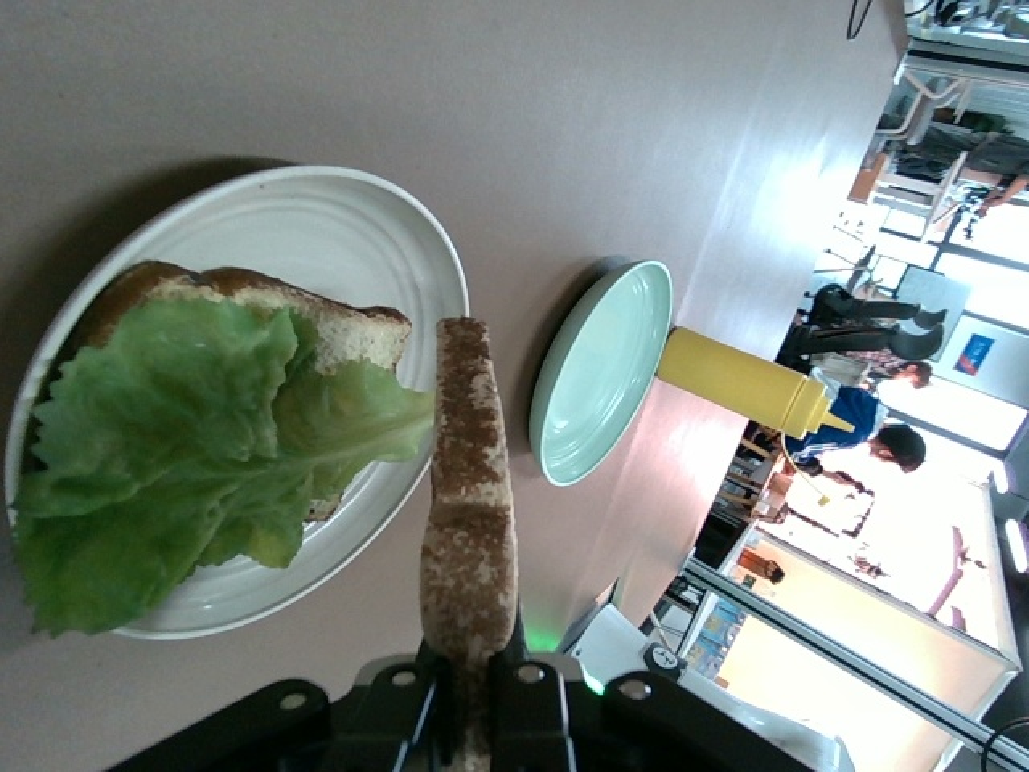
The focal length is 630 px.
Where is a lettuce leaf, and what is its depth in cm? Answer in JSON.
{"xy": [195, 433], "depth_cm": 19.8}
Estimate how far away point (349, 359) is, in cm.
27.1
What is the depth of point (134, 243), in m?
0.175
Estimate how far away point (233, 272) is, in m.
0.218
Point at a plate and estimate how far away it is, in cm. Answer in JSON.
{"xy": [602, 361], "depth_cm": 54.0}
